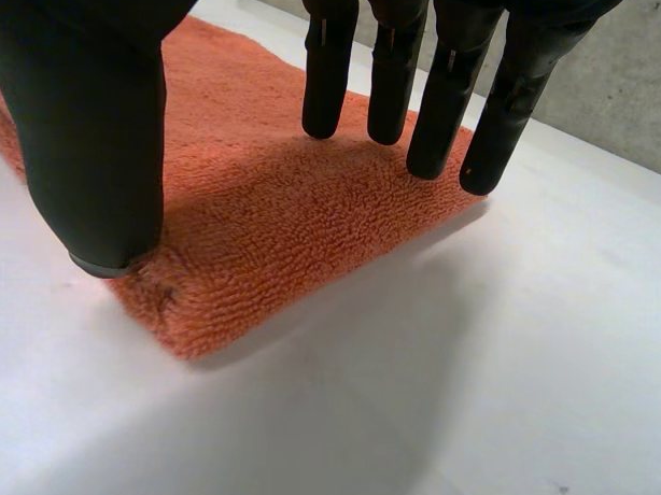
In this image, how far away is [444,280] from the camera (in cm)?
17.9

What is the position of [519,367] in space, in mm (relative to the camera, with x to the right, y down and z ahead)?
(65, 42, 148)

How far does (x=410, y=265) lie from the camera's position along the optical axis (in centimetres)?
18.1

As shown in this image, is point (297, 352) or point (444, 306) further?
point (444, 306)

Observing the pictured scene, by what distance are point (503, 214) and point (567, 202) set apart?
0.274 feet

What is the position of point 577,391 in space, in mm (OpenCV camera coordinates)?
(84, 49, 146)

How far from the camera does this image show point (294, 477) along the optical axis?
3.95 inches

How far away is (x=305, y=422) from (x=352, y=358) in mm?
27

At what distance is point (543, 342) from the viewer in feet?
0.534

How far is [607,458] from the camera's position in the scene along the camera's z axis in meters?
0.127

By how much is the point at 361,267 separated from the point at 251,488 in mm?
91

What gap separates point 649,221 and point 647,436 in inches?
9.59

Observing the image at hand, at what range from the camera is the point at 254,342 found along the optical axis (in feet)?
0.407

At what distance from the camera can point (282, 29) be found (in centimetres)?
59.8

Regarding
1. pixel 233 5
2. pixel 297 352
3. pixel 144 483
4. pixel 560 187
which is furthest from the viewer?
pixel 233 5

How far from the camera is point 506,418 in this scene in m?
0.129

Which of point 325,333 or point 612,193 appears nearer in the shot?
point 325,333

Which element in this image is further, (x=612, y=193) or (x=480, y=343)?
(x=612, y=193)

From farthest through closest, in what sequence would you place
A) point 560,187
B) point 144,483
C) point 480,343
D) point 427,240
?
1. point 560,187
2. point 427,240
3. point 480,343
4. point 144,483

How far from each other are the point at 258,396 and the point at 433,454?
4.9 cm

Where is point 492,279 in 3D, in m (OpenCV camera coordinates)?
(0.072, 0.014, 0.190)

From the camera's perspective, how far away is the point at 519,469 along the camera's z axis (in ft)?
0.380

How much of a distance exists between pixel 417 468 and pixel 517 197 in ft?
0.715
